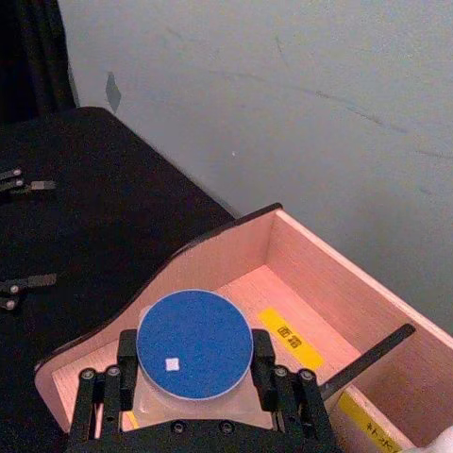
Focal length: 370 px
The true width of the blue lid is 1.8 in.
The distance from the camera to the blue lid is 5.7 in.
